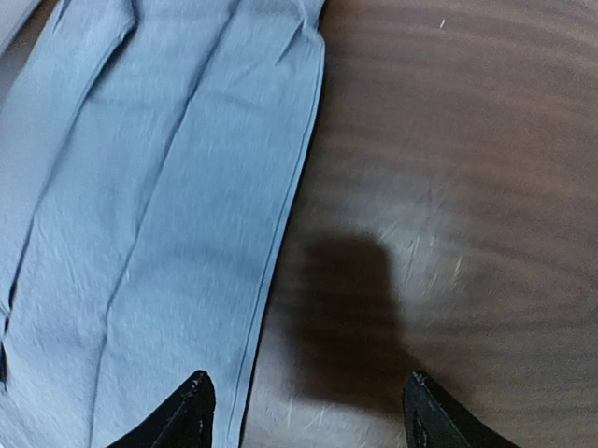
Euclidean point (272, 163)–point (443, 383) (mm): 122
point (443, 383) camera range (mm): 113
point (272, 163) distance from lens (mm): 138
point (448, 379) distance from viewpoint (mm): 113
distance from camera to point (286, 130) (mm): 139
point (354, 158) depth estimate (mm): 134
